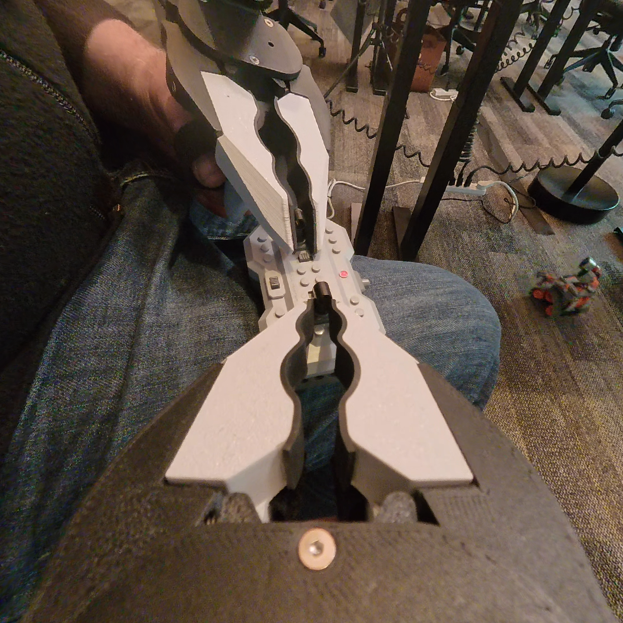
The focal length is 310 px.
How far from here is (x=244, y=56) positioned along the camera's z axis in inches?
7.34

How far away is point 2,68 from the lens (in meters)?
0.138

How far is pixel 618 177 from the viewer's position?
5.722ft

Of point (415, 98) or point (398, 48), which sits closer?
point (398, 48)

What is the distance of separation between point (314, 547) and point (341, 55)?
3.293 metres

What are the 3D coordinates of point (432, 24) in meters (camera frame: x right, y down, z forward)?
(1.219, -2.837, 3.317)

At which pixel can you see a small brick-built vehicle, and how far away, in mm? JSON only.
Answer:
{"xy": [565, 288], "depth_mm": 1045}

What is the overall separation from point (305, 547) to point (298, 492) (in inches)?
5.53

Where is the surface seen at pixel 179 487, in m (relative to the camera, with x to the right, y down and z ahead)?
(-0.026, 0.036, 0.060)

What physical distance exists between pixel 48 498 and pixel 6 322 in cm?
7.7

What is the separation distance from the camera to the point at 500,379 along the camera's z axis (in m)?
0.927

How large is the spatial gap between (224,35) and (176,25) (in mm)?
24

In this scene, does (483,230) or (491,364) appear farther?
(483,230)

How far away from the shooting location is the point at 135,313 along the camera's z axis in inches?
6.70

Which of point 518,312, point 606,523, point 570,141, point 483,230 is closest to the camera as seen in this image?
point 606,523

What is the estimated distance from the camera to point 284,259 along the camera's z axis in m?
0.177

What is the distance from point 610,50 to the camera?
2502mm

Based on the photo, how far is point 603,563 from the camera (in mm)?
647

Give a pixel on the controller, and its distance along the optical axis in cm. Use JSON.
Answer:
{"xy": [303, 274], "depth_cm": 17.0}
